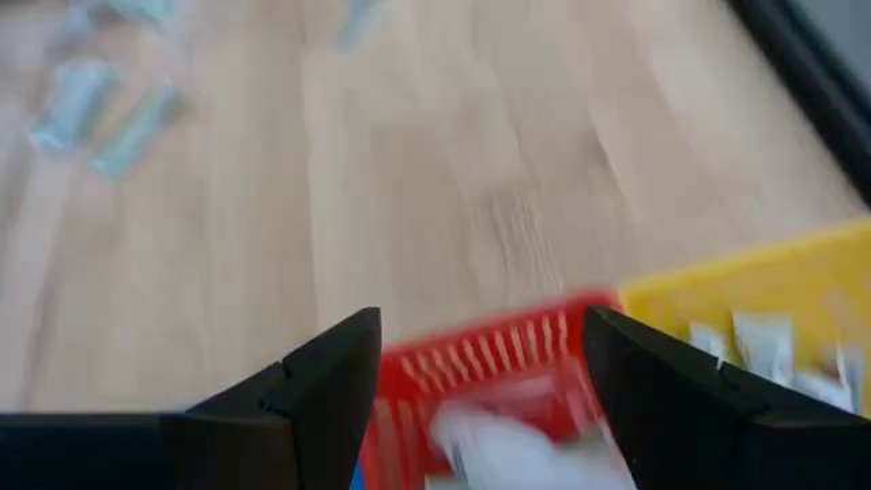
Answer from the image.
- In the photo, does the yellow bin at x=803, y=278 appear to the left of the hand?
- No
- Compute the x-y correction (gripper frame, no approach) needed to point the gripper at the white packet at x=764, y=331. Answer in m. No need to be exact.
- Move 0.14 metres right and 0.05 metres down.
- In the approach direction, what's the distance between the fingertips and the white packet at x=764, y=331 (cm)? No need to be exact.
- 8 centimetres forward.
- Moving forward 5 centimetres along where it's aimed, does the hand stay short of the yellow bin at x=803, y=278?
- Yes
